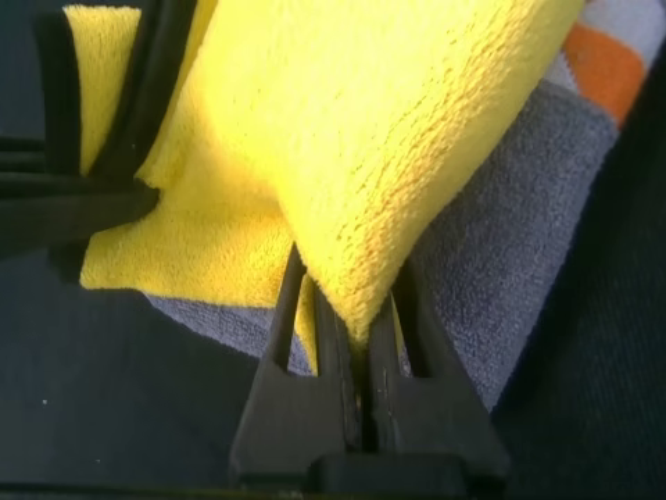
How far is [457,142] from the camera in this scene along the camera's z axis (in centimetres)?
8.9

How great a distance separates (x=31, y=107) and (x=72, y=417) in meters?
0.19

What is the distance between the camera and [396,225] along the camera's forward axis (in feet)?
0.30

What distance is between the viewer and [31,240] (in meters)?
0.13

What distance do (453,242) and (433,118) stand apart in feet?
0.18

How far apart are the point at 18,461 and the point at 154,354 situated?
0.14 m

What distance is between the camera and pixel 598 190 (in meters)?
0.16

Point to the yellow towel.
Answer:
(380, 125)

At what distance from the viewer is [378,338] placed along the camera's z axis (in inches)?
3.54

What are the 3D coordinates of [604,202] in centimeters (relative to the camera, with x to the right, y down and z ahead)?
(9.3, -1.6, 16.0)

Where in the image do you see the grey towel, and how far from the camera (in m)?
[519,236], 0.133 m

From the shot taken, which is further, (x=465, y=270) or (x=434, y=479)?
(x=465, y=270)

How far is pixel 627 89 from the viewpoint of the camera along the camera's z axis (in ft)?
0.43

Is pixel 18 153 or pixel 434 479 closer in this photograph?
pixel 434 479

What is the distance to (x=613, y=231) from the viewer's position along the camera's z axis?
0.16 meters

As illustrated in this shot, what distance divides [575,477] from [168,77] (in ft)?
0.62

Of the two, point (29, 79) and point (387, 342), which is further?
point (29, 79)

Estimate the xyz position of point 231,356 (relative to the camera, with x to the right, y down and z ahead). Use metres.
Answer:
(-0.049, 0.051, 0.215)

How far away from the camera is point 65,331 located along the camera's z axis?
257mm
